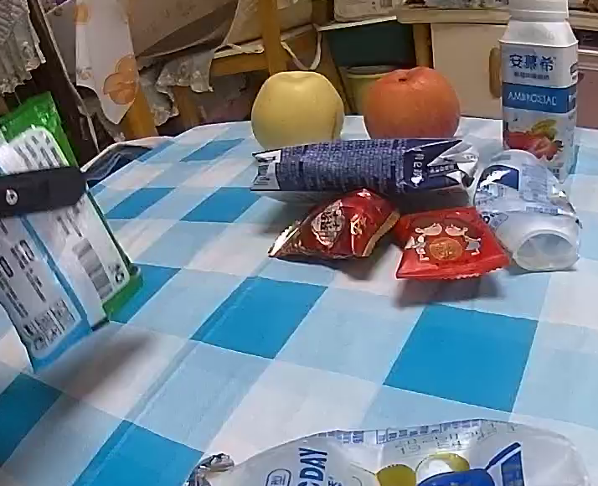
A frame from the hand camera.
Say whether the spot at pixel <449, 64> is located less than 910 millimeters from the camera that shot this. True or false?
false
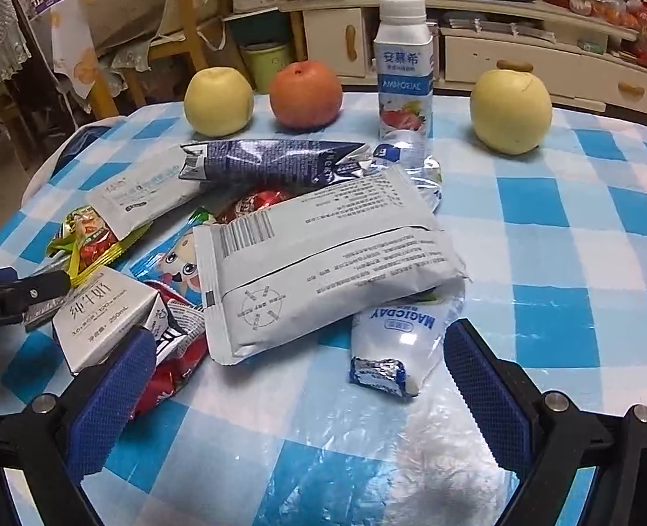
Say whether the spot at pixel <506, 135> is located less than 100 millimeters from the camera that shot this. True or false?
false
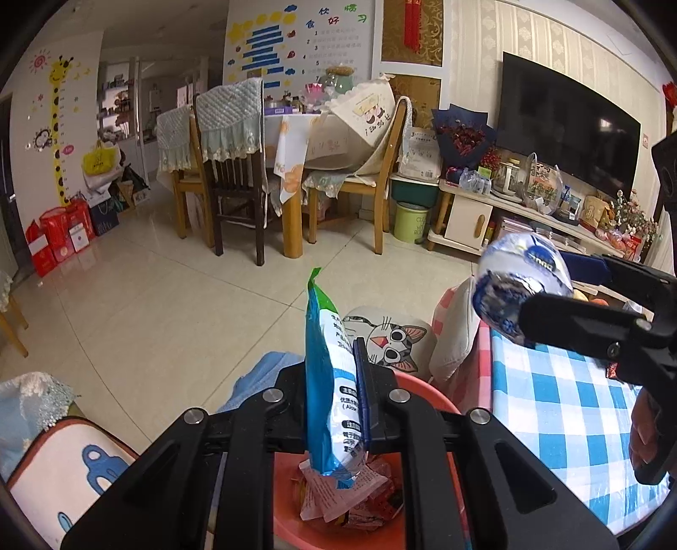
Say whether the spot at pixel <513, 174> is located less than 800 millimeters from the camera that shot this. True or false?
false
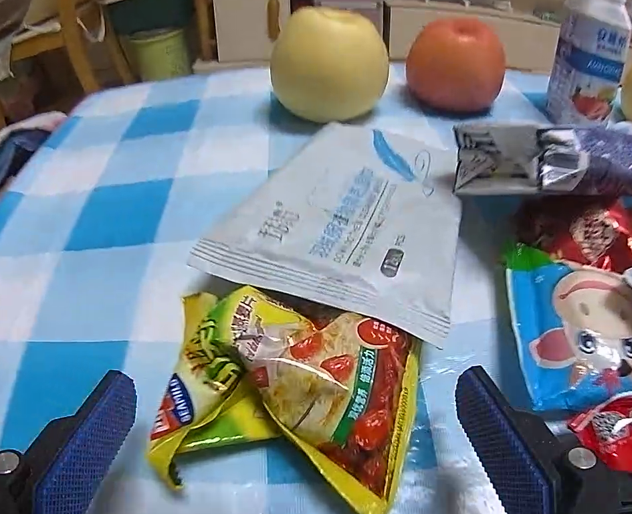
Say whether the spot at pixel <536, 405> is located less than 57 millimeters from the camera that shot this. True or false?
false
